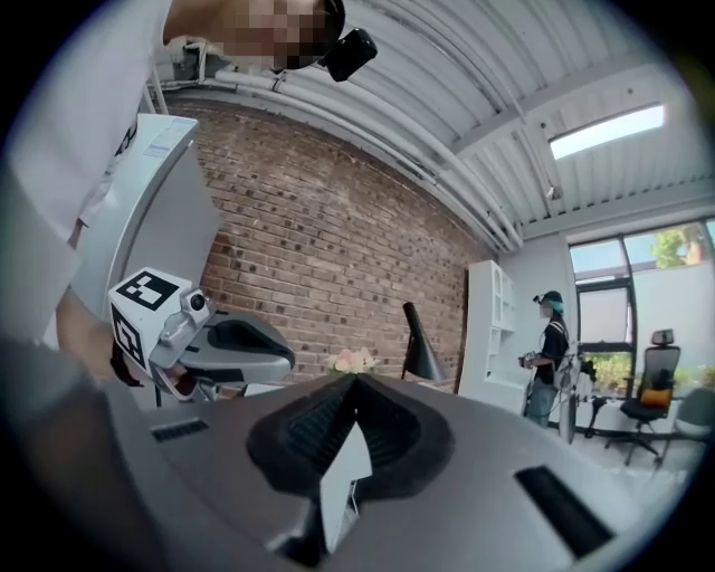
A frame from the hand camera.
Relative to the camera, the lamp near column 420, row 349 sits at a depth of 0.52 meters.
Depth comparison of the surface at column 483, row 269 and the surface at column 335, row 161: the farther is the surface at column 483, row 269.
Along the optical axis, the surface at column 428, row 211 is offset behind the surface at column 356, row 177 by 0.36 meters.
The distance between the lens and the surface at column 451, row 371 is 1.46 meters.
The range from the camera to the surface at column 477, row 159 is 1.31 meters.
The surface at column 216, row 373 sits 0.11 meters from the camera.
